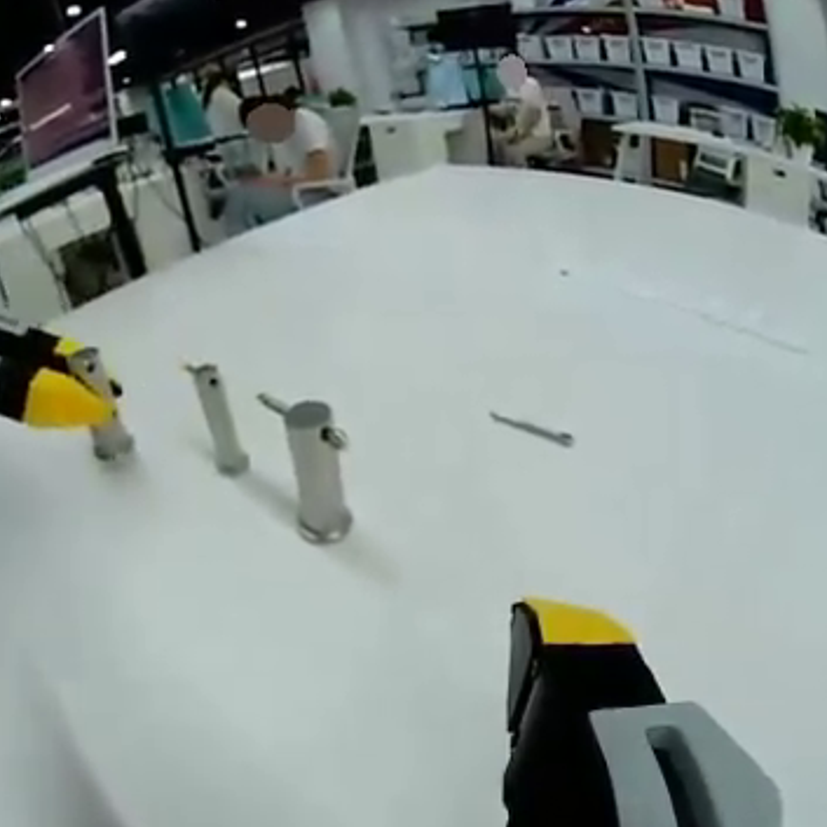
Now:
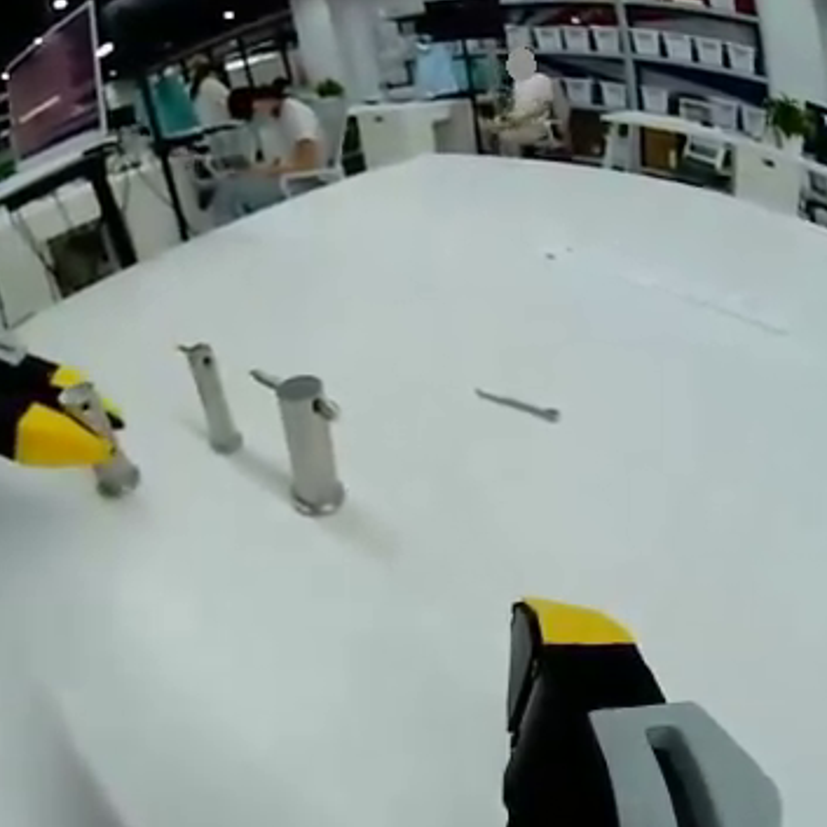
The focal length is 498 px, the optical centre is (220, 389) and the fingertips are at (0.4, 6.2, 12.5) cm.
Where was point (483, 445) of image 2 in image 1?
[492, 465]
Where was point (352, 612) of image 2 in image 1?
[357, 642]
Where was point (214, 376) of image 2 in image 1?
[220, 396]
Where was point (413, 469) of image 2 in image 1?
[422, 494]
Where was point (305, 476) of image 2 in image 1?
[312, 504]
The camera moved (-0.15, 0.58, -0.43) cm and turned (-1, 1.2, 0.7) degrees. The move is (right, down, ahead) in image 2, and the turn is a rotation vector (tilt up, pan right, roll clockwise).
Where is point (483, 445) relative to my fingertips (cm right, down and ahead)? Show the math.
Same point in image 1: (492, 465)
Lens distortion: too large to triangulate
Estimated depth ≈ 23.0 cm
Right of the camera ≈ 13.5 cm
Down from the camera ≈ 2.9 cm
From the fingertips = (right, down, depth) - fingertips = (13.5, 2.9, 23.0) - (0.4, 6.2, 12.5) = (13.1, -3.3, 10.5) cm
Would closing now pinch that exact spot? no
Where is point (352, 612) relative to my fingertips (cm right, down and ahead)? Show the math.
Same point in image 1: (357, 642)
Lens distortion: too large to triangulate
Estimated depth ≈ 17.5 cm
Right of the camera ≈ 5.1 cm
Down from the camera ≈ 8.7 cm
From the fingertips = (right, down, depth) - fingertips = (5.1, 8.7, 17.5) - (0.4, 6.2, 12.5) = (4.7, 2.5, 5.0) cm
Would closing now pinch that exact spot? no
